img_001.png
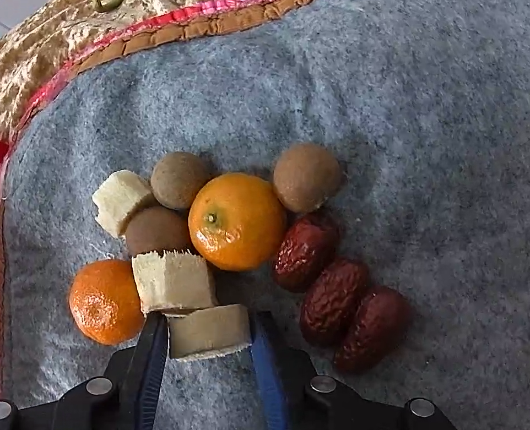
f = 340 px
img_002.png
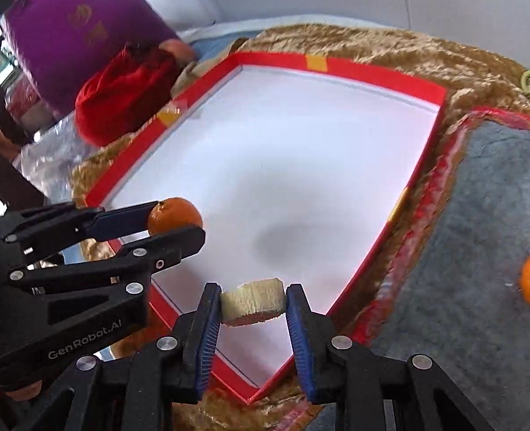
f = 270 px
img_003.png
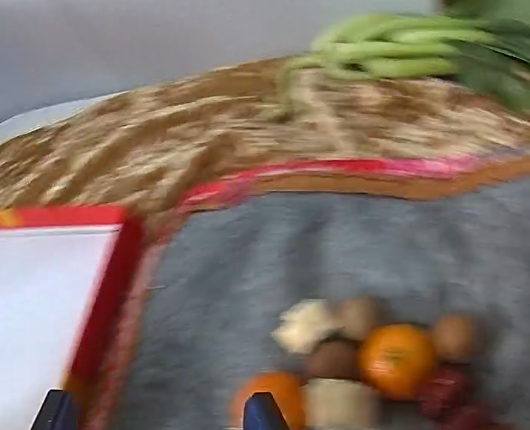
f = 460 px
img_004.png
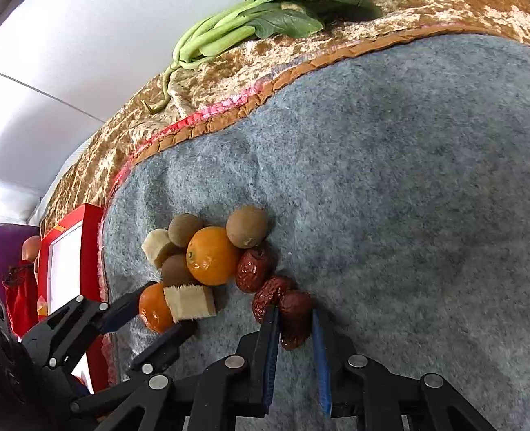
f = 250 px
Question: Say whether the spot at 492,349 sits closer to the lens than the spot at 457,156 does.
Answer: Yes

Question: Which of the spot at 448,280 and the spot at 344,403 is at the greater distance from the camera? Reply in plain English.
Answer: The spot at 448,280, by depth.

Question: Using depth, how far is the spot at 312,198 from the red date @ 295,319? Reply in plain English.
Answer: That's roughly 5.7 centimetres.

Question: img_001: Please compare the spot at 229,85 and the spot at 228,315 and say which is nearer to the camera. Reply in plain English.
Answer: The spot at 228,315 is closest.

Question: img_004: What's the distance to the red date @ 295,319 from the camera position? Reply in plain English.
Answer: Roughly 10.7 centimetres from the viewpoint.

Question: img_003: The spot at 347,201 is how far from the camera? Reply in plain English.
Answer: Depth: 24.6 centimetres.

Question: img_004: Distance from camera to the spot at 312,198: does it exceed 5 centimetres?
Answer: Yes

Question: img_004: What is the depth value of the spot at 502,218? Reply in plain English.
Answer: That's 7.3 centimetres.

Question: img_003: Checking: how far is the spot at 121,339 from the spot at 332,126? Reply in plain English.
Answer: Somewhere around 18.4 centimetres.

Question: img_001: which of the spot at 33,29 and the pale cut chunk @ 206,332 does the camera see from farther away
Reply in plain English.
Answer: The spot at 33,29, it's more distant.

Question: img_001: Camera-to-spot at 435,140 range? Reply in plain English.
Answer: I'd estimate 10.0 centimetres.

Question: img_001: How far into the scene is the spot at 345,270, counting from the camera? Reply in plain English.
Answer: I'd estimate 10.0 centimetres.

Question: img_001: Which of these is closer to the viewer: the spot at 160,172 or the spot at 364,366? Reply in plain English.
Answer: The nearer one is the spot at 364,366.

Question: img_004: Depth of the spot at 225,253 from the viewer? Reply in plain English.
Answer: 13.0 centimetres from the camera.

